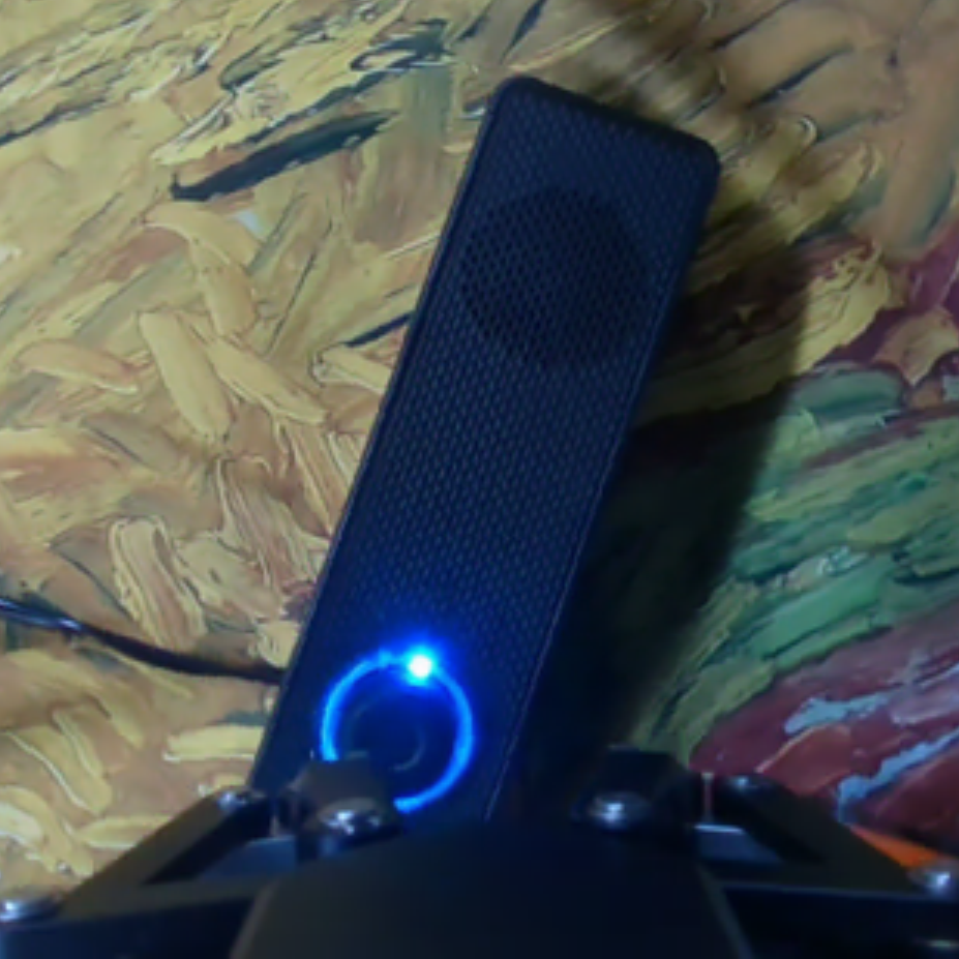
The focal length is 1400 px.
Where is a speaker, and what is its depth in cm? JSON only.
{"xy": [588, 184], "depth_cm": 33.4}
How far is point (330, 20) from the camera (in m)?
0.391
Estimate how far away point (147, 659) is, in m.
0.380
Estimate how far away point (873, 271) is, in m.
0.383
